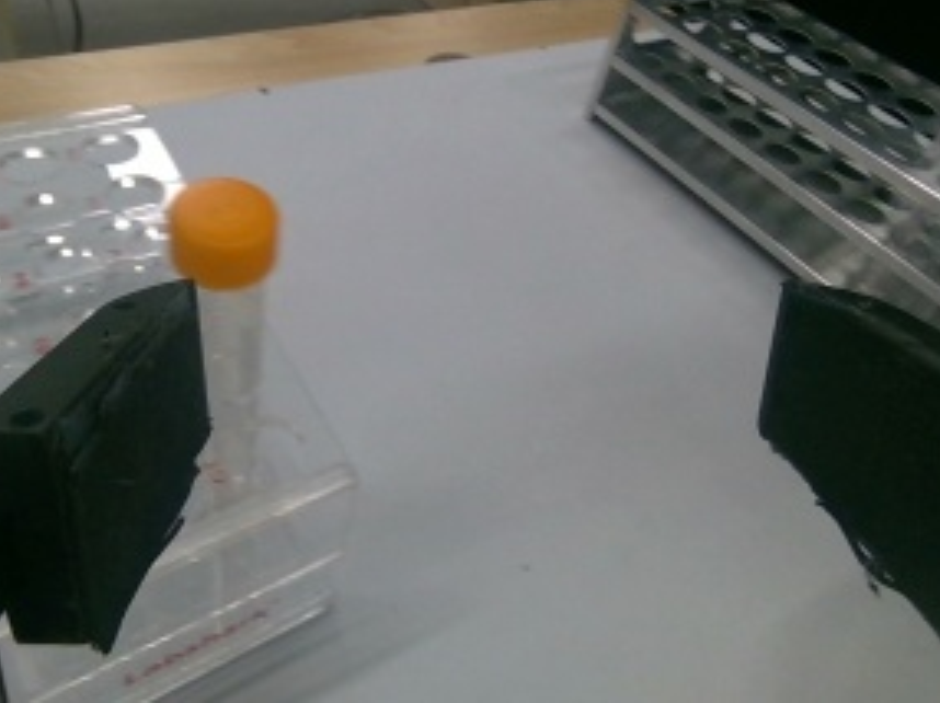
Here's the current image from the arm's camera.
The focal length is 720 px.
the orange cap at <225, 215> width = 1.9 cm
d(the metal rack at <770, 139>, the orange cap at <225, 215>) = 30.7 cm
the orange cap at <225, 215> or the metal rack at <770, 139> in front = the orange cap
